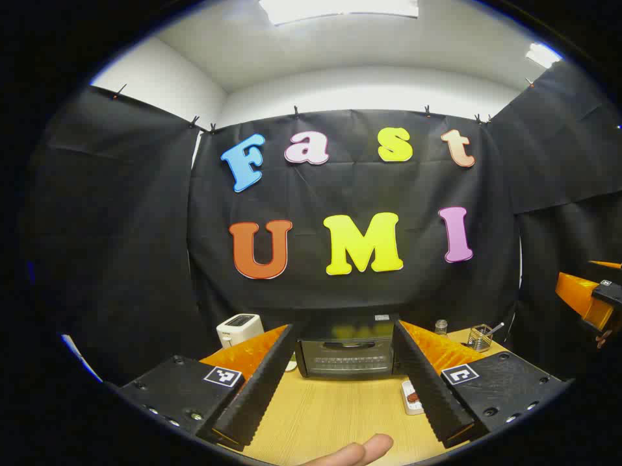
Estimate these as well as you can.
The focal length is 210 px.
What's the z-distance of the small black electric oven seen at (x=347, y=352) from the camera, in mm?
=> It's 508 mm away.
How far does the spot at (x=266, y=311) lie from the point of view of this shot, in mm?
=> That's 917 mm.
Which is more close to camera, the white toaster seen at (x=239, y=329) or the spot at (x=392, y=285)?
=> The white toaster seen at (x=239, y=329) is closer to the camera.
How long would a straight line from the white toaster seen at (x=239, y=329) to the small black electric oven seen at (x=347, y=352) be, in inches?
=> Around 15.9 in, point to point.
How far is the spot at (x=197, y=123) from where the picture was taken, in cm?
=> The spot at (x=197, y=123) sits about 101.4 cm away.
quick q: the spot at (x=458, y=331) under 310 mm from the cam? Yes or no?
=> No
